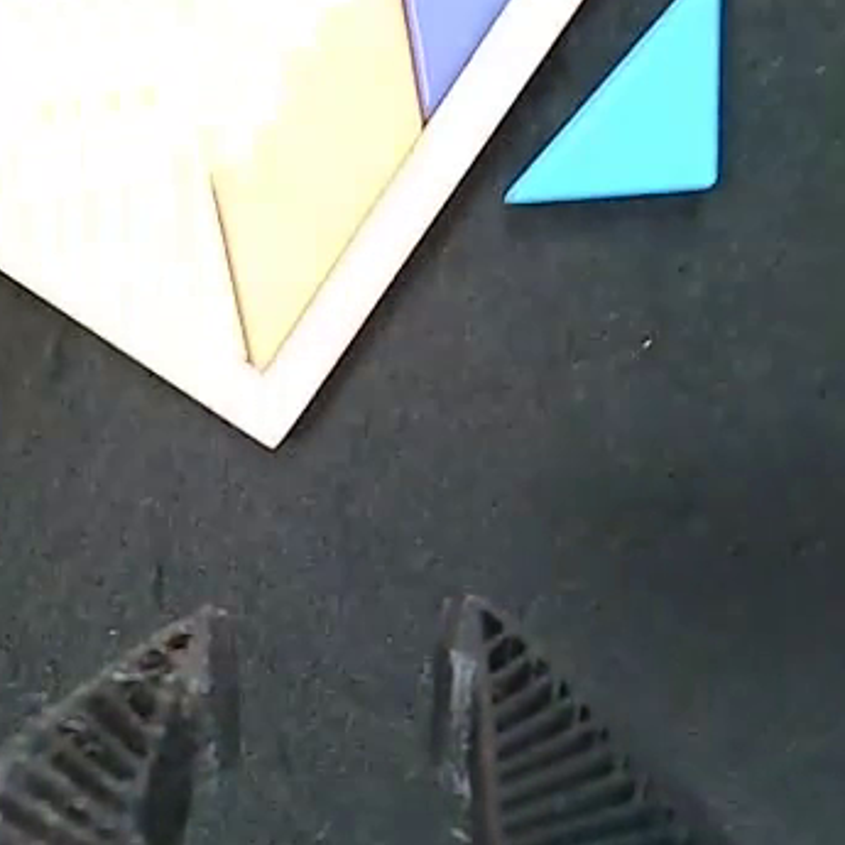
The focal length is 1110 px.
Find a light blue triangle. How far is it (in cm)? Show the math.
Location: (647, 113)
Endpoints: (606, 77), (718, 176)
Span in the image = √((718 - 606)² + (176 - 77)²) = 149 px
True span ≈ 2.5 cm
Depth = focal length · true span / span in the image = 1110 · 2.5 / 149 = 18.6 cm
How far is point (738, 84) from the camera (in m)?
0.189
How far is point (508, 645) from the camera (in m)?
0.123
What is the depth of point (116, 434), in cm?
20.4
